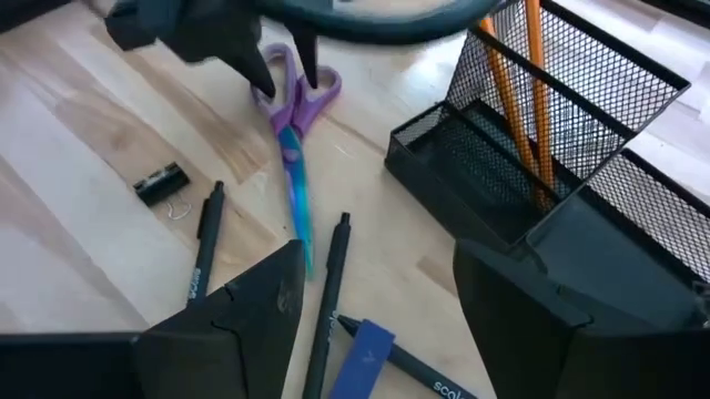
> Is the small blue eraser within 5 cm of the gripper's line of approach?
nope
> What's the camera depth reading for the small blue eraser? [centimetres]
~19.9 cm
> To get my fingers lined up with the dark pen near 407,364, which way and how far do I move sideways? [centimetres]
1.9 cm right
> Going by the picture from the wrist, should the gripper shift up or shift down to point at the dark pen near 407,364?
down
